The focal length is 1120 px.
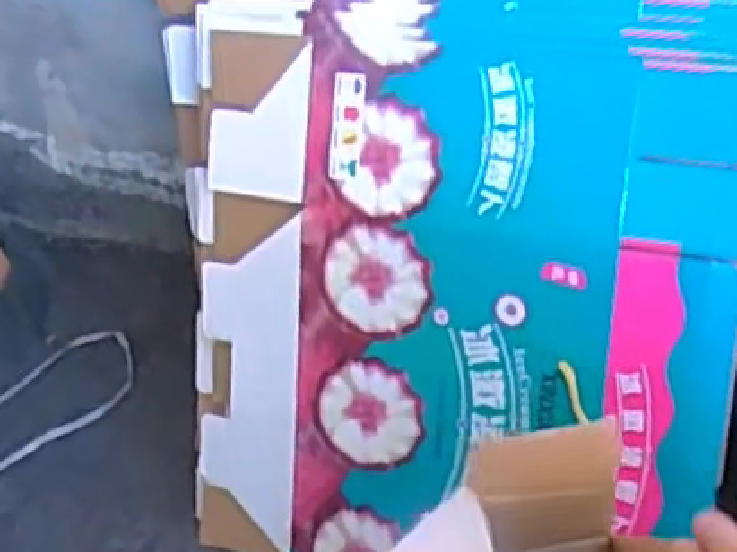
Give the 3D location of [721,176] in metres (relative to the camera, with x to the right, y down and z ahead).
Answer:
(0.257, -0.073, 0.802)

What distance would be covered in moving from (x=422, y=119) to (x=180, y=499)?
0.459 meters

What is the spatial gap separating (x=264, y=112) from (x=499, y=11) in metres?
0.215

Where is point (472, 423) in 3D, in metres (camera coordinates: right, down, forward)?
(0.087, 0.124, 0.929)

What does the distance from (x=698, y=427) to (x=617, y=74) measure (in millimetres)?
277

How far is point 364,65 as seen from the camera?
0.911m

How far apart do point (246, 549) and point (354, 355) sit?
0.219m

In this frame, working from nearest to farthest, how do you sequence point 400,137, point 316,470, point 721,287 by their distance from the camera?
1. point 721,287
2. point 400,137
3. point 316,470

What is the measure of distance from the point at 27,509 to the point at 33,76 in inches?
17.36

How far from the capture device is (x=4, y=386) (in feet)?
4.129

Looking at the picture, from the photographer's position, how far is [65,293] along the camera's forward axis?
1370 mm

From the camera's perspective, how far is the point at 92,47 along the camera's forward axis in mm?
1136

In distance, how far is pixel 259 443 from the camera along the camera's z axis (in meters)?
1.015

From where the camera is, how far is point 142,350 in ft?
4.182

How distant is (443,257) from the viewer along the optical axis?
905 mm

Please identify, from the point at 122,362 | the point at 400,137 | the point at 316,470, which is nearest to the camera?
the point at 400,137

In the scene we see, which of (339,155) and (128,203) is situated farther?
(128,203)

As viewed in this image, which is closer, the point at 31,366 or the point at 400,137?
the point at 400,137

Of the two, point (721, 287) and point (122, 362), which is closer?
point (721, 287)

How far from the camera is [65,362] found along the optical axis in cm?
128.4

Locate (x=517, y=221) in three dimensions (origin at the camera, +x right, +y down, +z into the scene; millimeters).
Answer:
(116, -43, 870)

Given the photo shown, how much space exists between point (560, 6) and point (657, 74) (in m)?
0.102

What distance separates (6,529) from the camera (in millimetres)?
1129
